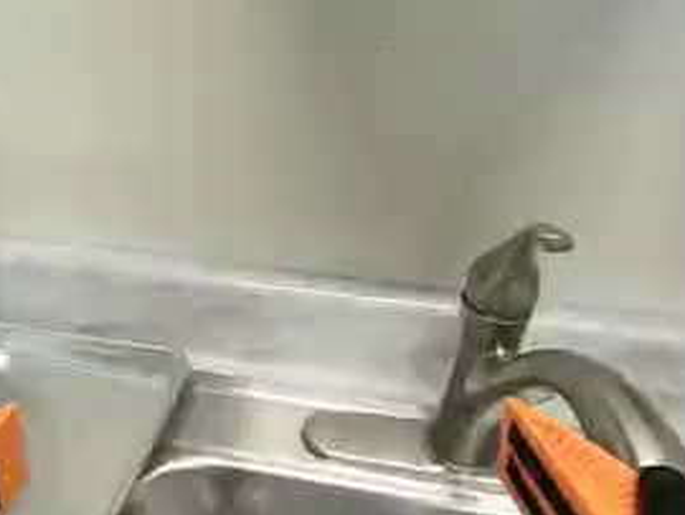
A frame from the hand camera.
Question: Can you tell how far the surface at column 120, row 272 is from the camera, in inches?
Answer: 22 inches.

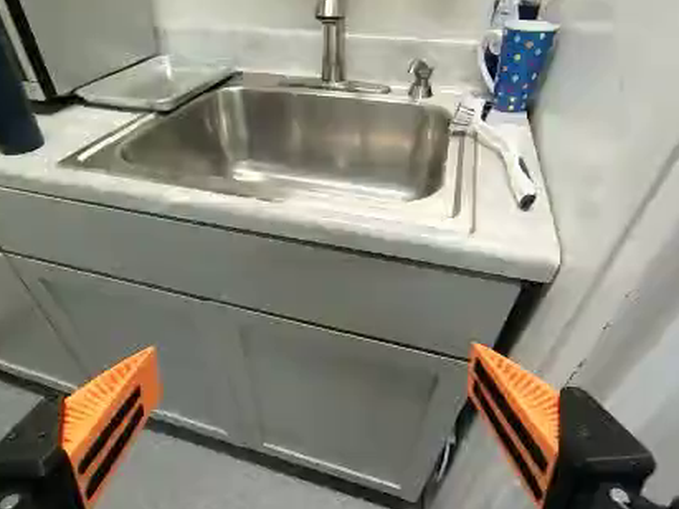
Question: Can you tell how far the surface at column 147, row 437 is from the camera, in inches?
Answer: 41 inches.

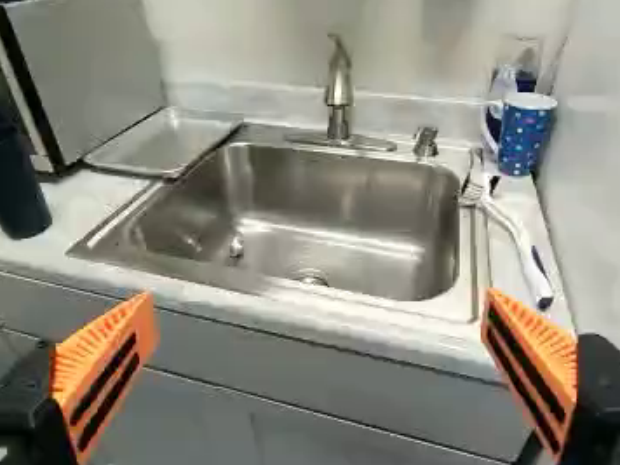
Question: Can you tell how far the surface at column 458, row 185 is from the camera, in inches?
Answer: 30 inches.

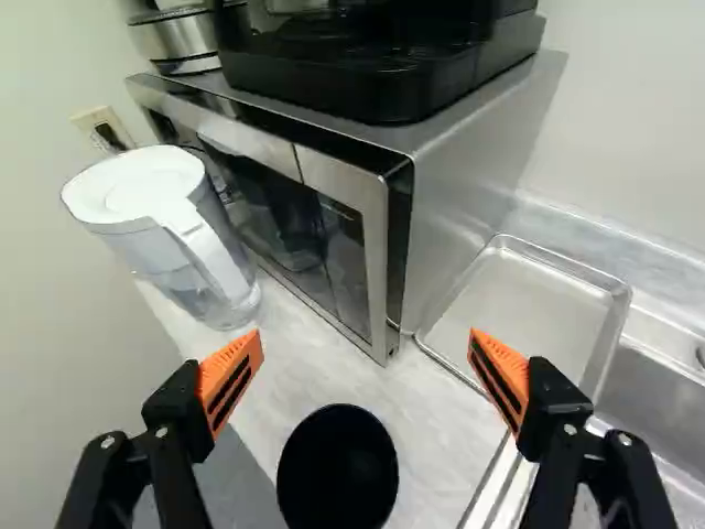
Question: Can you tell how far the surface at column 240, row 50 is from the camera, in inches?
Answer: 10 inches.

